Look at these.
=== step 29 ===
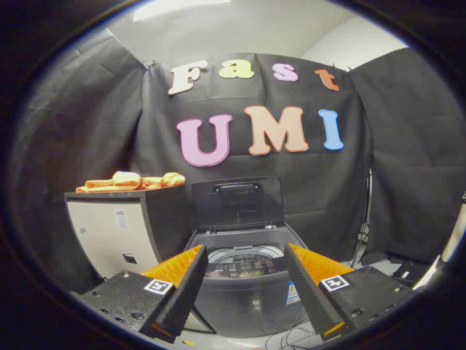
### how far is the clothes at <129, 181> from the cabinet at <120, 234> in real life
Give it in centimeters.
16.9

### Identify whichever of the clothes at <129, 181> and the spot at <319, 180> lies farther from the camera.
spot at <319, 180>

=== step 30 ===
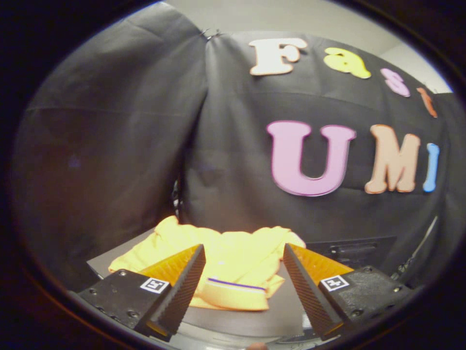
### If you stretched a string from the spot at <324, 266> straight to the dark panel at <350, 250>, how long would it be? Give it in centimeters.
40.1

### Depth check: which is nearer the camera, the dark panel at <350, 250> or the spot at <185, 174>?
dark panel at <350, 250>

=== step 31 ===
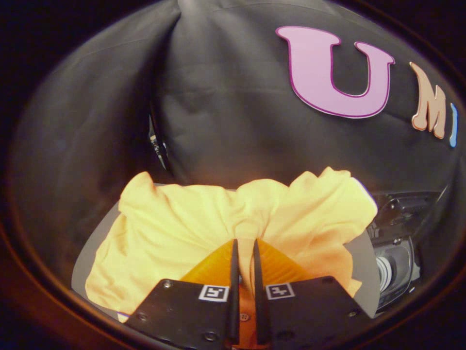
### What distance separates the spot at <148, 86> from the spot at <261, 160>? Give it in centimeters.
40.3

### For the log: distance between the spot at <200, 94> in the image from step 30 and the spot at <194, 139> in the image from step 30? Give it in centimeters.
21.7

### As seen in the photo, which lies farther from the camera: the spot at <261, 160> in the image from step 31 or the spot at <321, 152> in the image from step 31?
spot at <261, 160> in the image from step 31

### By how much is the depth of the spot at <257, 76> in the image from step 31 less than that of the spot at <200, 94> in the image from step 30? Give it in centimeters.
29.4

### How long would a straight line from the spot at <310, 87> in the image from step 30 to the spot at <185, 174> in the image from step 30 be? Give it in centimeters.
60.0

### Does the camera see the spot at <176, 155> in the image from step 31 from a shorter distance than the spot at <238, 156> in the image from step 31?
no

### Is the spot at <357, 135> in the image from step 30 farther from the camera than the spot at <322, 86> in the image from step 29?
no

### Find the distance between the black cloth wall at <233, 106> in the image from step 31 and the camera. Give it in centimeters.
33.1

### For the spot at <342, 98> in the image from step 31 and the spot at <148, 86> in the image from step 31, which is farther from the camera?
spot at <148, 86> in the image from step 31

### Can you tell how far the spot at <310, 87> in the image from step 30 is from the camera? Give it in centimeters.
40.8

